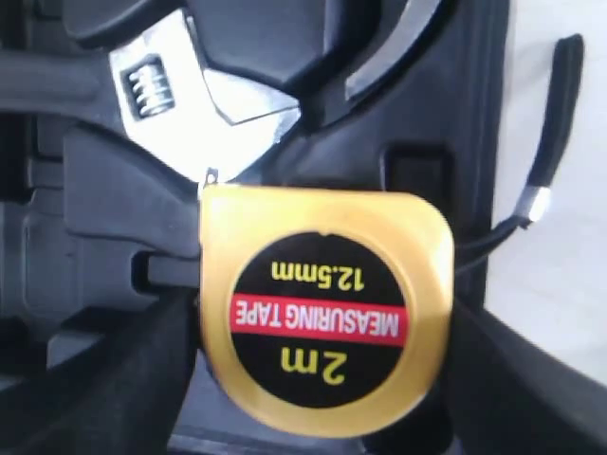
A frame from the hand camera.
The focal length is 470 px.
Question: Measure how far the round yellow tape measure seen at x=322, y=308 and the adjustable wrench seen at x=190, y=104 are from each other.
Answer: about 8.0 centimetres

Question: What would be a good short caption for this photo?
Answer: Gripper at work over a toolbox

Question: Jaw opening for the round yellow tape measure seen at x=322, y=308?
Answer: about 5.3 centimetres

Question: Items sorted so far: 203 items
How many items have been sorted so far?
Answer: So far, 203 items have been sorted.

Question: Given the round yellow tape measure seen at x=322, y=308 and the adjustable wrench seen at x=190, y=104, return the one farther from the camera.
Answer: the adjustable wrench

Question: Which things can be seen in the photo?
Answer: Tape measure, adjustable wrench, black tool case, wrist strap, dark gripper fingers

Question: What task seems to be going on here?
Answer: Handling a tool at a tool case

